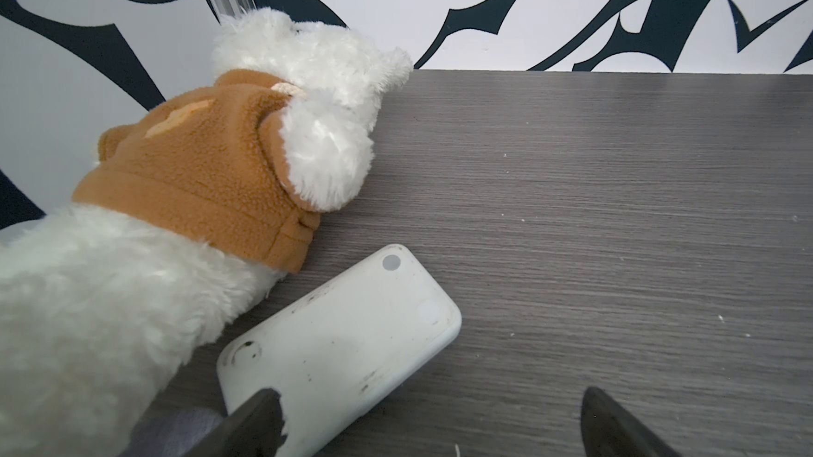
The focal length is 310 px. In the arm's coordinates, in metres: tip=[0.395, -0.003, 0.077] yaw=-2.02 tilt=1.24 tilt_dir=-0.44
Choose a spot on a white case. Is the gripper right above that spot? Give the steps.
White case: at (338, 348)
Where the gripper would land: (428, 454)
Offset right in the picture ≈ -0.042 m
Offset up in the picture ≈ 0.035 m
Picture right, in the arm's axes = (cos(yaw), sin(yaw)) = (cos(-2.02), sin(-2.02)) = (-0.434, -0.901)
Picture up, in the arm's axes = (-sin(yaw), cos(yaw)) = (0.901, -0.434)
Move = offset right · picture right + offset up · picture up = -0.042 · (-0.434, -0.901) + 0.035 · (0.901, -0.434) = (0.050, 0.023) m
Goal = tip + move = (0.395, -0.003) + (0.050, 0.023) = (0.445, 0.020) m
Distance to move = √(0.050² + 0.023²) = 0.055 m
Lined up (within 0.02 m)? 0.055 ≥ 0.02, so no
